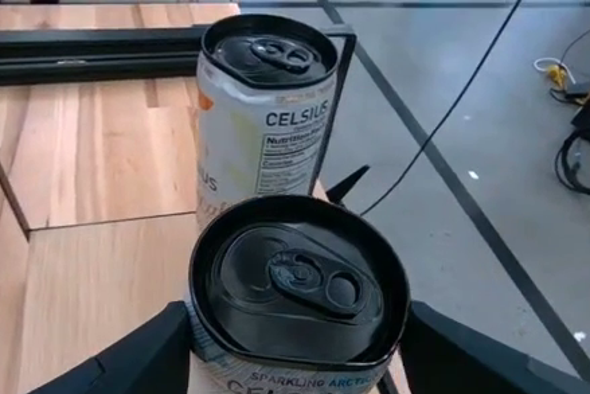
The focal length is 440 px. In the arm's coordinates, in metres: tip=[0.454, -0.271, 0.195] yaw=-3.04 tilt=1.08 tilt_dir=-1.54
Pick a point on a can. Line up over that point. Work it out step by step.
Can: pixel (297, 301)
Going straight down, the gripper lands at: (302, 319)
Offset right in the picture ≈ -0.002 m
Offset up in the picture ≈ 0.001 m
Picture right, in the arm's axes = (cos(yaw), sin(yaw)) = (cos(-3.04), sin(-3.04)) = (-0.995, -0.101)
Picture up, in the arm's axes = (-sin(yaw), cos(yaw)) = (0.101, -0.995)
Move = offset right × picture right + offset up × picture up = -0.002 × (-0.995, -0.101) + 0.001 × (0.101, -0.995) = (0.002, -0.001) m
Goal = tip + move = (0.454, -0.271) + (0.002, -0.001) = (0.456, -0.272) m
Distance to move = √(0.002² + (-0.001)²) = 0.002 m
Lined up to begin with (within 0.02 m)? 0.002 < 0.02, so yes
